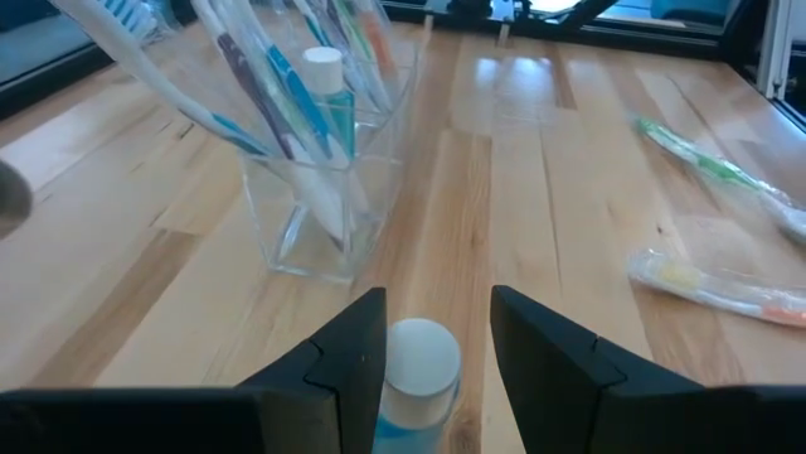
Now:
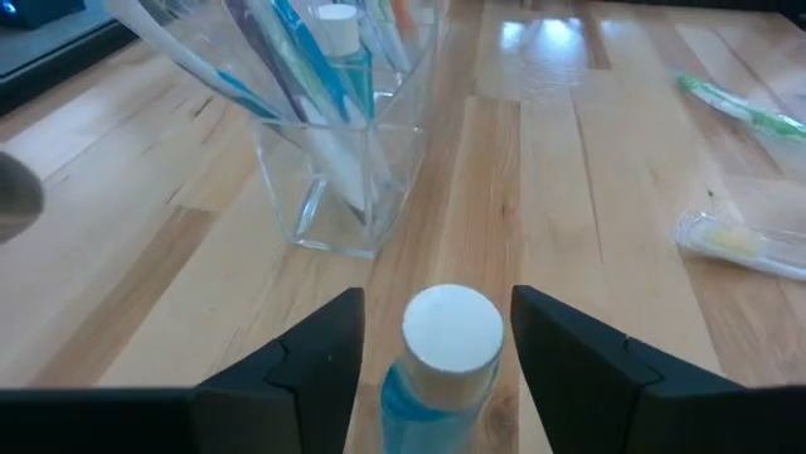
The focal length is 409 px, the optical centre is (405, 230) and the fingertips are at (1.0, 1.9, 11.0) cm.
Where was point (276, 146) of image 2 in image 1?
[260, 174]
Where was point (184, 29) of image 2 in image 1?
[182, 75]
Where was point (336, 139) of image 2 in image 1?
[320, 175]
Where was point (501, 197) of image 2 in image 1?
[471, 229]
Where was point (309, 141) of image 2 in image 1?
[293, 175]
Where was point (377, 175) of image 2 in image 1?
[355, 208]
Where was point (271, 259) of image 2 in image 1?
[252, 283]
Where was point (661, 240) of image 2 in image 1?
[615, 272]
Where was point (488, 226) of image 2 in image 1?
[458, 256]
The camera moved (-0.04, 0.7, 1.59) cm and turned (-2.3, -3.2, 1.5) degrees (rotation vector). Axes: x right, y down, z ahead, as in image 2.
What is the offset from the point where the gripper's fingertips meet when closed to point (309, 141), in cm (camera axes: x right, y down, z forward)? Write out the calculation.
Match in image 1: (293, 175)
Lens distortion: small
With the camera's turn undone = (293, 175) rotated by (2.3, 3.2, -1.5) degrees = (315, 162)
Disparity in y = 162 − 141 = 21 px
Pixels from centre = 162 − 230 = -68 px
Depth = (focal length × move down − pixels from centre × move ahead) / disparity = (409 × 0.7 − (-68) × 1.59) / 21 = (286.3 − (-108.12)) / 21 = 394.42 / 21 = 18.8 cm
Right of the camera = (x − centre x) × depth / focal length = (309 − 405) × 18.8 / 409 = -4.4 cm
Down from the camera = (y − centre y) × depth / focal length = (141 − 230) × 18.8 / 409 = -4.1 cm
From the fingertips = (right, down, depth) − fingertips = (-4.4, -4.1, 18.8) − (1.0, 1.9, 11.0) = (-5.4, -6.0, 7.8) cm
Would closing now pinch that exact spot? no
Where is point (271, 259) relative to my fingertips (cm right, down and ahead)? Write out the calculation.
Match in image 1: (252, 283)
Lens distortion: small
With the camera's turn undone = (252, 283) rotated by (2.3, 3.2, -1.5) degrees = (279, 269)
Disparity in y = 269 − 259 = 10 px
Pixels from centre = 269 − 230 = 39 px
Depth = (focal length × move down − pixels from centre × move ahead) / disparity = (409 × 0.7 − 39 × 1.59) / 10 = (286.3 − 62.01) / 10 = 224.29 / 10 = 22.4 cm
Right of the camera = (x − centre x) × depth / focal length = (271 − 405) × 22.4 / 409 = -7.3 cm
Down from the camera = (y − centre y) × depth / focal length = (259 − 230) × 22.4 / 409 = 1.6 cm
From the fingertips = (right, down, depth) − fingertips = (-7.3, 1.6, 22.4) − (1.0, 1.9, 11.0) = (-8.3, -0.3, 11.4) cm
Would closing now pinch that exact spot? no
